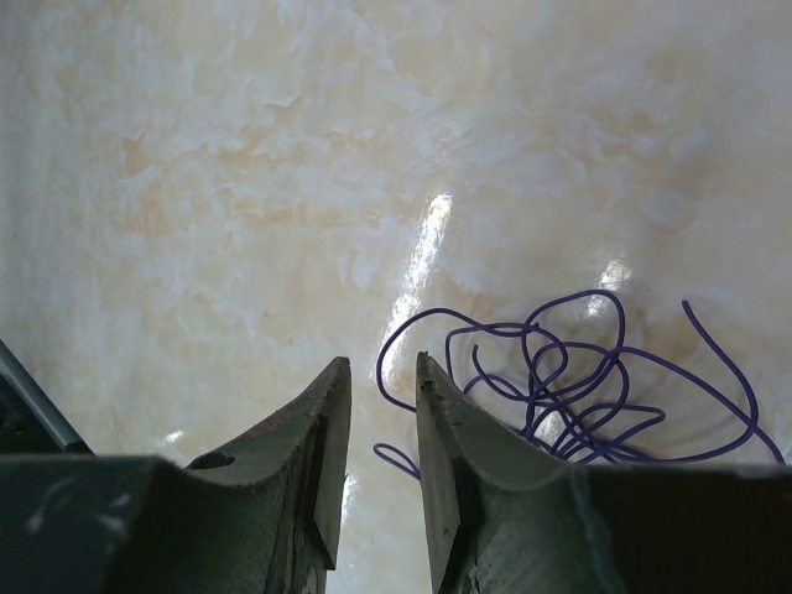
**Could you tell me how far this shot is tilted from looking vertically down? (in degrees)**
33

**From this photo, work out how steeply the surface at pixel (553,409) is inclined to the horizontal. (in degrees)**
1

